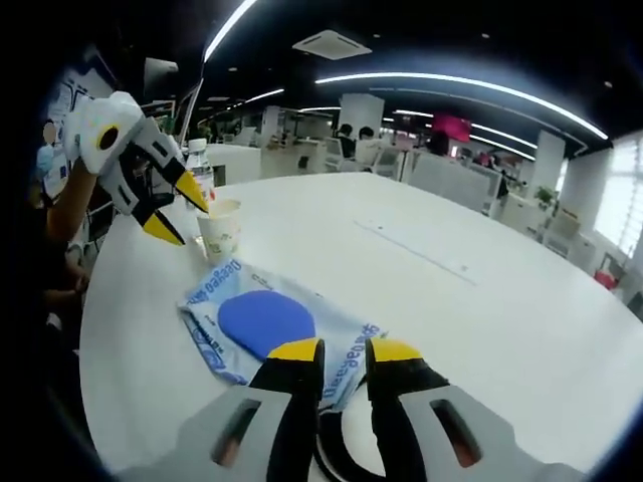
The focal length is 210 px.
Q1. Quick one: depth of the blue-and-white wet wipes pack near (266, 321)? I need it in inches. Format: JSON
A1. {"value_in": 7.6}

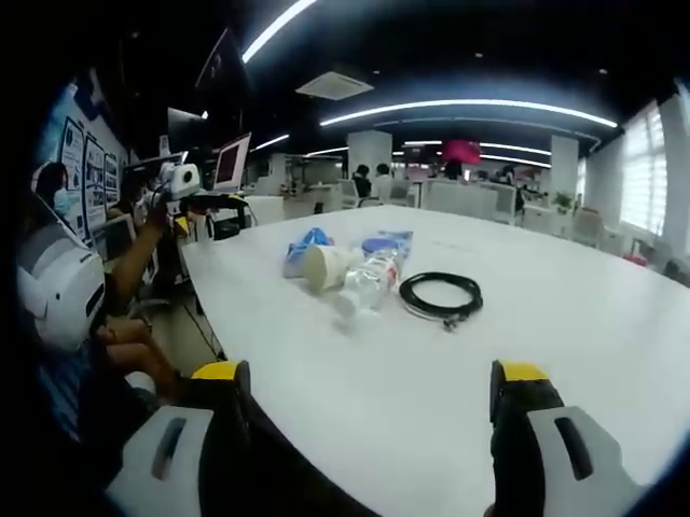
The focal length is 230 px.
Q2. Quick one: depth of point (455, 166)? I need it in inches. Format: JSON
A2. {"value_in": 106.8}

